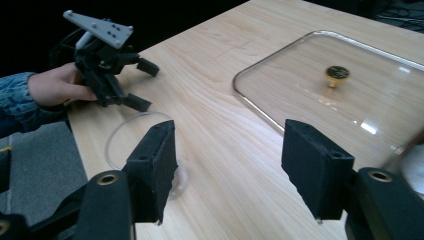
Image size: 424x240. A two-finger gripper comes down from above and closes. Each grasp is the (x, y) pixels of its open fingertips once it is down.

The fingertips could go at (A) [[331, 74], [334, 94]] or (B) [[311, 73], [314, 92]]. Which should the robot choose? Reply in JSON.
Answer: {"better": "A", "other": "slips"}

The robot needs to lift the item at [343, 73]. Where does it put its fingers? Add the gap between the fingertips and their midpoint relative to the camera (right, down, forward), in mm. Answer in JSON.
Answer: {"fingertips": [[316, 81], [348, 80]], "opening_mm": 47, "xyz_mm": [189, -61, 338]}

